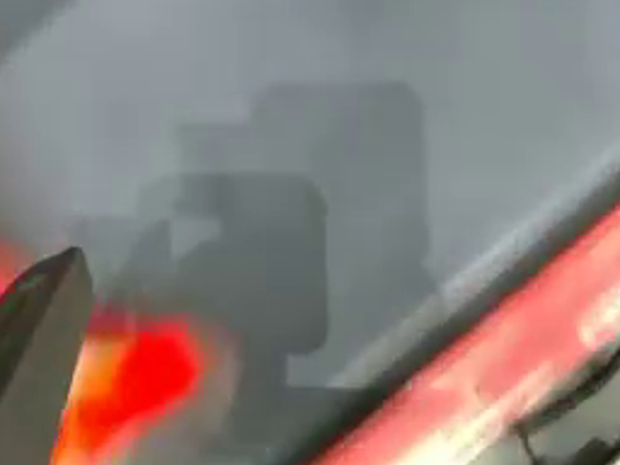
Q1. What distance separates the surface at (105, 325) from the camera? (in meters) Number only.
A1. 0.202

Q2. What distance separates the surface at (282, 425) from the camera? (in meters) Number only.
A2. 0.190

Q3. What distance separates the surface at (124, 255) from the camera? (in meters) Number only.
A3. 0.207

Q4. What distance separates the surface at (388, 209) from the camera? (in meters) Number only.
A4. 0.202

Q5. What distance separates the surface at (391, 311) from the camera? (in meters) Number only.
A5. 0.194

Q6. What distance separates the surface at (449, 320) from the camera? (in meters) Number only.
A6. 0.193

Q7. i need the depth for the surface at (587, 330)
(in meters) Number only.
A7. 0.216

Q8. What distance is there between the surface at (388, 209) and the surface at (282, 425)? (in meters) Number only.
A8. 0.059

